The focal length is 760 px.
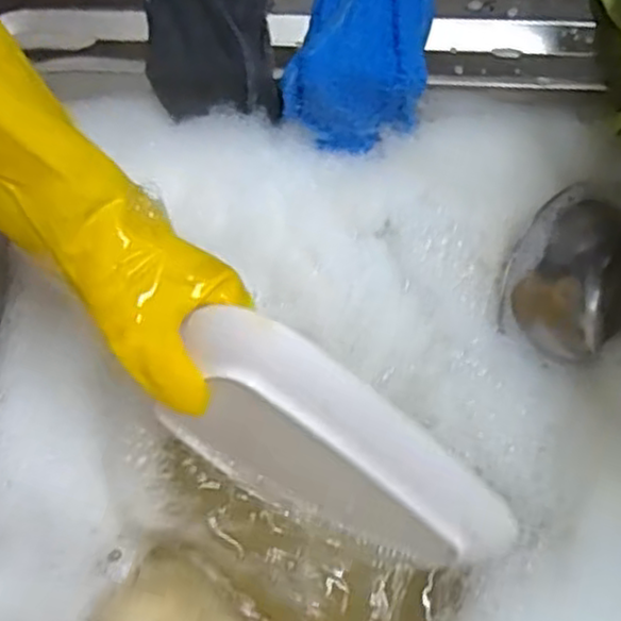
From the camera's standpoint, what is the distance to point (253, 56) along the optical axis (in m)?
0.466

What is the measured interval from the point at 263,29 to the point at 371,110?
3.37 inches

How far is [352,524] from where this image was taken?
447mm

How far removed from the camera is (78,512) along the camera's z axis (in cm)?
45.5

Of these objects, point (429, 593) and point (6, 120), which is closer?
point (6, 120)

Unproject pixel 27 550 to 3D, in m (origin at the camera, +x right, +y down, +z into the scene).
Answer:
(-0.166, 0.140, 0.449)

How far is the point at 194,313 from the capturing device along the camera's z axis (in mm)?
364

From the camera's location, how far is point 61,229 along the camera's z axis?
0.345 metres

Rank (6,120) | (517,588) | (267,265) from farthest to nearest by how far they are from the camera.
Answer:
(267,265) > (517,588) > (6,120)

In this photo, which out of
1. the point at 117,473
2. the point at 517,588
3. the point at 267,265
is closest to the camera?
the point at 517,588

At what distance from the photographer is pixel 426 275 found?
479mm

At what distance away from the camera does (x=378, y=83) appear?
0.455m

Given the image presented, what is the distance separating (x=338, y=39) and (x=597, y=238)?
204mm

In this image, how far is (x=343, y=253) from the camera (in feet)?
1.613

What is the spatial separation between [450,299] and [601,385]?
101 mm

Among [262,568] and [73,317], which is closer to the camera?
[262,568]

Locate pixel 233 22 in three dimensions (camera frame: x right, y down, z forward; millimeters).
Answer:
(-48, -179, 465)

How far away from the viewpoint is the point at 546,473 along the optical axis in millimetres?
428

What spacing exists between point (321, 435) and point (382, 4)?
261 mm

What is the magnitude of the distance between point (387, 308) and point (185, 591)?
0.204 m

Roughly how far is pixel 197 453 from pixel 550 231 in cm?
25.5

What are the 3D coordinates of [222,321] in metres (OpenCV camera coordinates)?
(-0.041, 0.005, 0.357)

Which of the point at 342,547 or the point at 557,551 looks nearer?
the point at 557,551
